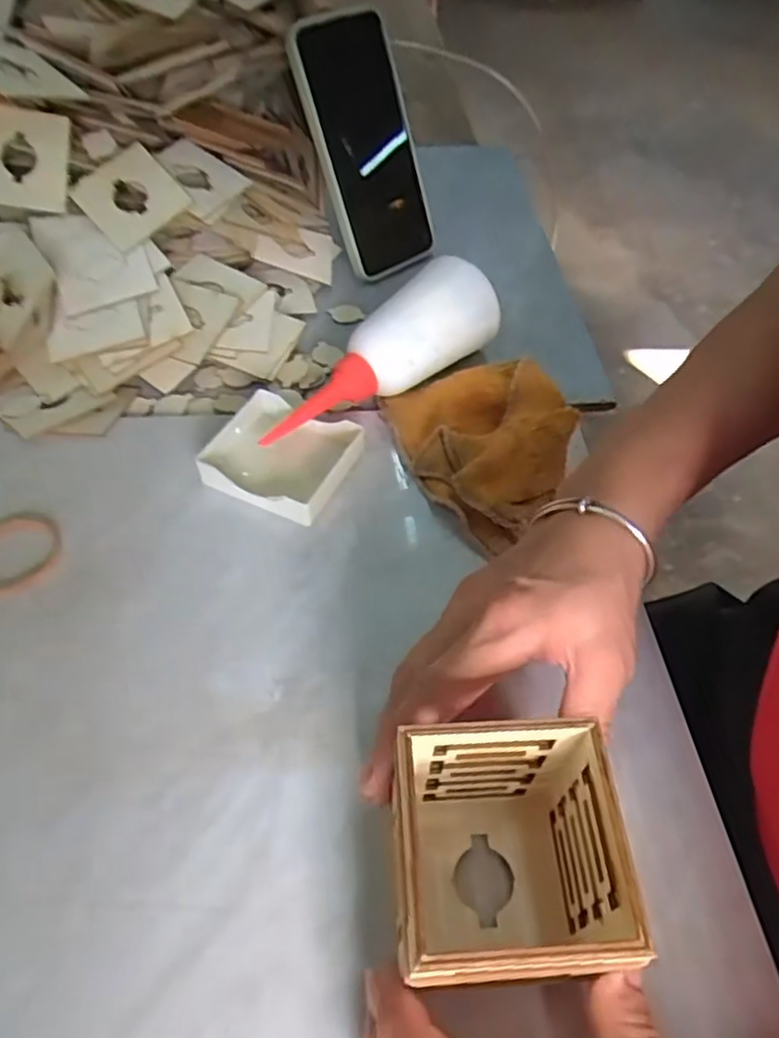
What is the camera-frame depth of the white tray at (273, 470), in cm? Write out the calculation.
Opposite edges: (219, 430), (343, 482)
Real size parallel to the image plane: about 8.1 cm
Size in the image = sqrt((343 - 219)^2 + (482 - 430)^2) = 134 px
Focal length: about 670 px
Distance from the camera = focal length * real size / size in the image = 670 * 8.1 / 134 = 40.5 cm
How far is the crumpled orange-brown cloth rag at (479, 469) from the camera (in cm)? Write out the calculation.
Opposite edges: (384, 399), (507, 547)
Real size parallel to the image plane: about 11.5 cm
Size in the image = sqrt((507 - 384)^2 + (547 - 399)^2) = 192 px
Distance from the camera = focal length * real size / size in the image = 670 * 11.5 / 192 = 40.1 cm
